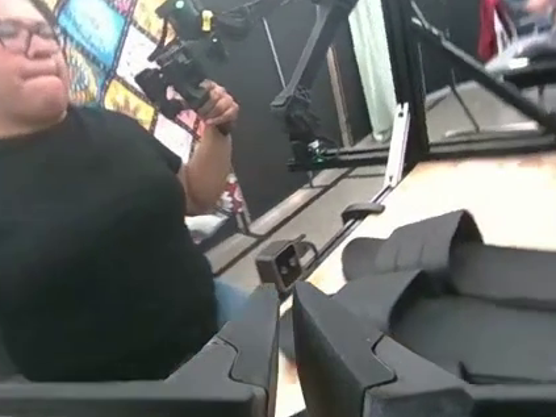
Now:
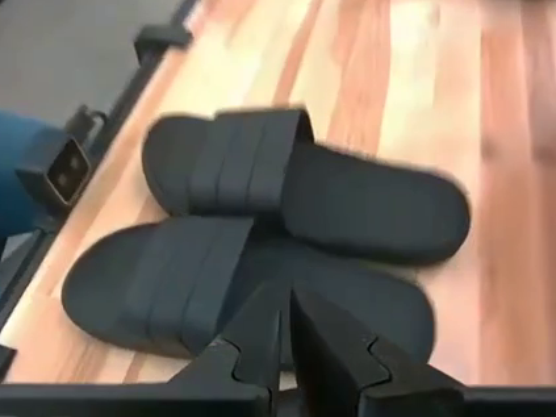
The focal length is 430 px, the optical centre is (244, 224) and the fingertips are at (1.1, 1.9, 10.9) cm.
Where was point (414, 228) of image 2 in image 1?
out of view
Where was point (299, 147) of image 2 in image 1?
[466, 242]
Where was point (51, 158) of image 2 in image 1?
[278, 251]
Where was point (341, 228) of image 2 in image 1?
[513, 289]
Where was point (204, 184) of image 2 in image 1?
[385, 264]
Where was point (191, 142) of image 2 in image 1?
[375, 245]
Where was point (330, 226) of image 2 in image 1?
[506, 288]
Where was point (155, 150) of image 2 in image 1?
[350, 254]
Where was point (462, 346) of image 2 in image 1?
out of view
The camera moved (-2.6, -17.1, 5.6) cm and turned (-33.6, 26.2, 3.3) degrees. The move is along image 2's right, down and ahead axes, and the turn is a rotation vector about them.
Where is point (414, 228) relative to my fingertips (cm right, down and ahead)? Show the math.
Same point in image 1: out of view, so can't triangulate
Depth ~ 29.9 cm
Right of the camera = (x - centre x) * depth / focal length = (414 - 244) * 29.9 / 430 = 11.8 cm
Down from the camera = (y - centre y) * depth / focal length = (228 - 224) * 29.9 / 430 = 0.3 cm
From the fingertips = (right, down, depth) - fingertips = (11.8, 0.3, 29.9) - (1.1, 1.9, 10.9) = (10.7, -1.6, 19.0) cm
Between the fingers? no
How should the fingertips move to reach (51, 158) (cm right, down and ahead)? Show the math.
Same point in image 1: (278, 251)
Lens distortion: small
Without the rotation = (278, 251) rotated by (33.6, -26.2, -3.3) degrees = (48, -35)
Parallax in y = -35 - 158 = -193 px
Pixels from centre = -35 - 224 = -259 px
Depth = (focal length * move down - pixels from centre * move ahead) / parallax = (430 * (-17.1) - (-259) * 5.6) / (-193) = (-7353 - (-1450.4)) / (-193) = -5902.6 / (-193) = 30.6 cm
Right of the camera = (x - centre x) * depth / focal length = (51 - 244) * 30.6 / 430 = -13.7 cm
Down from the camera = (y - centre y) * depth / focal length = (158 - 224) * 30.6 / 430 = -4.7 cm
From the fingertips = (right, down, depth) - fingertips = (-13.7, -4.7, 30.6) - (1.1, 1.9, 10.9) = (-14.8, -6.6, 19.7) cm
Between the fingers? no
